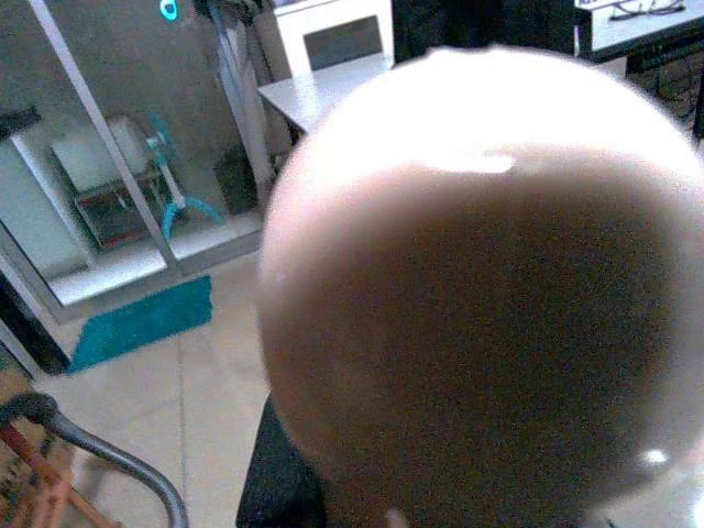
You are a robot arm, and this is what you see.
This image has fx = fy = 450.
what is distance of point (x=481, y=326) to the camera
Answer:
0.074m
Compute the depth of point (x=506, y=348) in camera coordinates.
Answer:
0.074m
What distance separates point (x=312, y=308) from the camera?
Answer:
0.084m
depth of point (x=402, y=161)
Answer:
0.078m
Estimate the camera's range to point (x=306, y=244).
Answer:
0.083m
